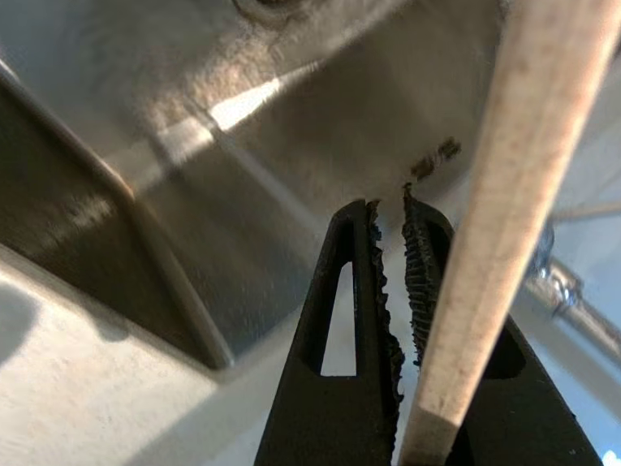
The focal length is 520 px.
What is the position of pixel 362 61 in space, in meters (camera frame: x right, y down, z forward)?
(0.051, -0.169, 0.511)

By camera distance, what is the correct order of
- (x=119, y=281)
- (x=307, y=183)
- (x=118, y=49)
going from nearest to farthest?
(x=119, y=281), (x=118, y=49), (x=307, y=183)

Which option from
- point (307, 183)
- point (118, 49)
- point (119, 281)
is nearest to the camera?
point (119, 281)

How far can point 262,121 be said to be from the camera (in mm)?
506

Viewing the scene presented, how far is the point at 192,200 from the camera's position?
486 mm

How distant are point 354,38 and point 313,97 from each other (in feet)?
0.258

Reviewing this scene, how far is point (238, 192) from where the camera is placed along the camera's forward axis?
0.480 m

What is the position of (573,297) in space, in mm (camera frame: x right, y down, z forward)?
(211, 52, 405)

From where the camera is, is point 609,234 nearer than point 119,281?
No

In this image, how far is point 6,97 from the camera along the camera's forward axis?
0.372m

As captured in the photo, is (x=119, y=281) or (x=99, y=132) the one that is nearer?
(x=119, y=281)

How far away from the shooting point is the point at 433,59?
49.6cm

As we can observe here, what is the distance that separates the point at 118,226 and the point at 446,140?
290 mm

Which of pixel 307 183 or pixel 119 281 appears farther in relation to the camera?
pixel 307 183

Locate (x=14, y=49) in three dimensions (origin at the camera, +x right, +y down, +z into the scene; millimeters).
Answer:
(-205, -126, 368)

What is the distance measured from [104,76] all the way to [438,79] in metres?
0.292

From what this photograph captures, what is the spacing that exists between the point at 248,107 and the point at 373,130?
0.124m

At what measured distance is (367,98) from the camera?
0.493m

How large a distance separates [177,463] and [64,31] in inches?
13.49

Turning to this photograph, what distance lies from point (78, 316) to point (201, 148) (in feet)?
0.912

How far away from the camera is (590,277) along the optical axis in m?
0.458

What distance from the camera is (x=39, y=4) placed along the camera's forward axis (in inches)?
14.20

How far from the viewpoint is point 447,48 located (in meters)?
0.499
